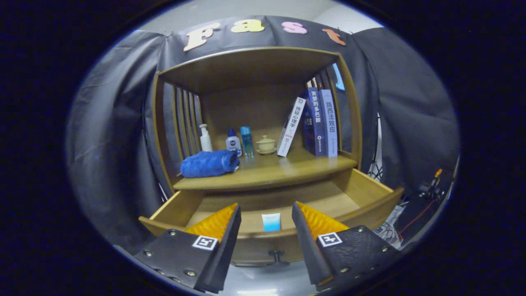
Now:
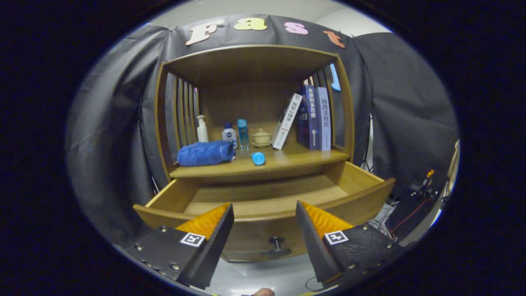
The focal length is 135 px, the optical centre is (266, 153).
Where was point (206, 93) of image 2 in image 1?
[207, 101]
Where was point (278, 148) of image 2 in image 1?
[283, 155]
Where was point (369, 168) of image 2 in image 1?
[378, 168]
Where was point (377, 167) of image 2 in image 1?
[386, 168]
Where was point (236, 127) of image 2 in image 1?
[239, 135]
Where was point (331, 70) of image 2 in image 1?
[334, 70]
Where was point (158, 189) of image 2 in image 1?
[165, 196]
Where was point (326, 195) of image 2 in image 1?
[333, 204]
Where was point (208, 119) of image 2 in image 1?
[211, 127]
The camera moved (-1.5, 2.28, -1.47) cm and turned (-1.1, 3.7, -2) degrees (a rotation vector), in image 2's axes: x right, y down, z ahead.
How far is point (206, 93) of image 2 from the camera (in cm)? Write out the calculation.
In image 1: (207, 101)
Lens distortion: too large to triangulate
Depth by eye ≈ 56.1 cm
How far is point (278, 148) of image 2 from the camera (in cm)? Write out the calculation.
In image 1: (283, 155)
Lens distortion: small
With the camera's turn undone = (283, 155) rotated by (1.1, -3.7, 2) degrees = (274, 153)
Disparity in y = 153 - 148 = 5 px, too small to triangulate
Depth by eye ≈ 50.9 cm
